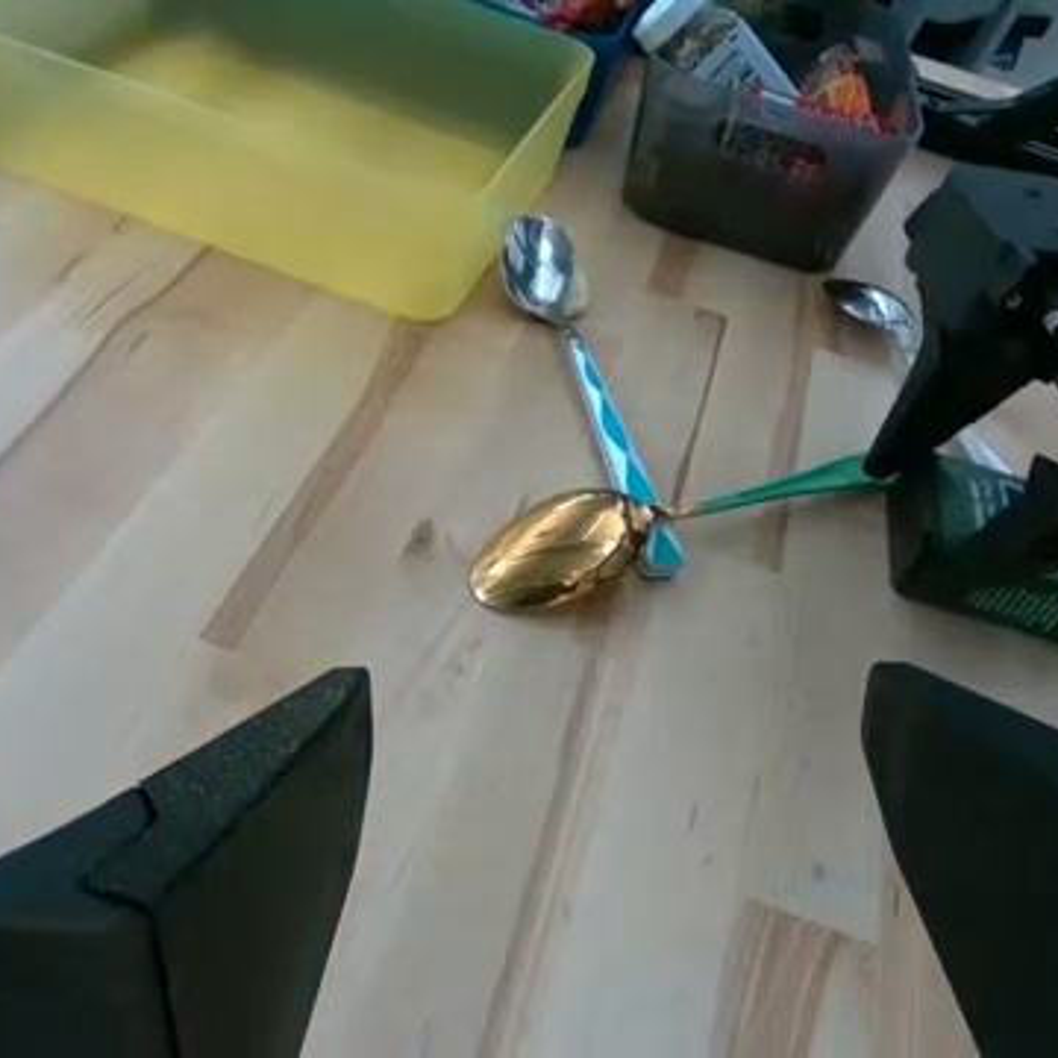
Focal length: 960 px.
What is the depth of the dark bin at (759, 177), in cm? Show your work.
Physical span ≈ 13.0 cm
Edges: (642, 103), (904, 156)
Span in pixels = √((904 - 642)² + (156 - 103)²) = 267 px
Distance = focal length · physical span / span in pixels = 960 · 13.0 / 267 = 46.7 cm
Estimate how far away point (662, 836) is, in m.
0.277
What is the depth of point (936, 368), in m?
0.341
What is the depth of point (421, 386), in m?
0.386
